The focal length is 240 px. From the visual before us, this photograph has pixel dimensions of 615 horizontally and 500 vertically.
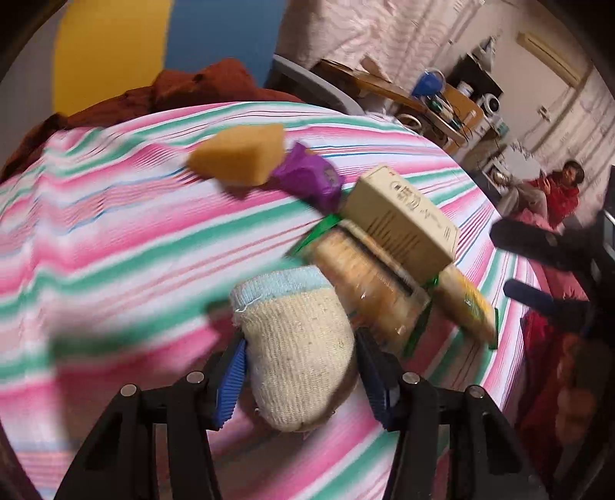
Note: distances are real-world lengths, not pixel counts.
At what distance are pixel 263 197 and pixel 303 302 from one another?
12.5 cm

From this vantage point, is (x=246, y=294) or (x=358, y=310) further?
(x=358, y=310)

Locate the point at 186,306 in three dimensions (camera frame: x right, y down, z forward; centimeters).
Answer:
(-6.7, 2.2, 12.6)

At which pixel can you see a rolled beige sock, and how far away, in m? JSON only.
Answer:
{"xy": [298, 346], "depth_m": 0.086}

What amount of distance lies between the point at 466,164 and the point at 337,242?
8.872ft

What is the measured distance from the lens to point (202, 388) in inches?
2.66

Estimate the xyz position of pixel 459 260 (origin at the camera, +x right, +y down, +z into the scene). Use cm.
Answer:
(19.1, -1.0, 24.1)

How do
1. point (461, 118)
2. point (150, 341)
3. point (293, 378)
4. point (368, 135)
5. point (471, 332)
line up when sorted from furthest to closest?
point (461, 118), point (368, 135), point (471, 332), point (150, 341), point (293, 378)

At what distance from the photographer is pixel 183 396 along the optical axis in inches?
2.43

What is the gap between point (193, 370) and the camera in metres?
0.109

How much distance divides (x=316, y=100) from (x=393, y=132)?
309 millimetres

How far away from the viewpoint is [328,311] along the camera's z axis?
9.7 cm

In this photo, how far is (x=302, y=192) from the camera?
199 mm

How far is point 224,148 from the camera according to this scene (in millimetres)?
158

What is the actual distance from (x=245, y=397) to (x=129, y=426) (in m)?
0.073

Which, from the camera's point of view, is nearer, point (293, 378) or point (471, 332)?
point (293, 378)

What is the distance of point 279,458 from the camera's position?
0.096 meters

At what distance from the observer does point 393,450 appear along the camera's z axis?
112 mm
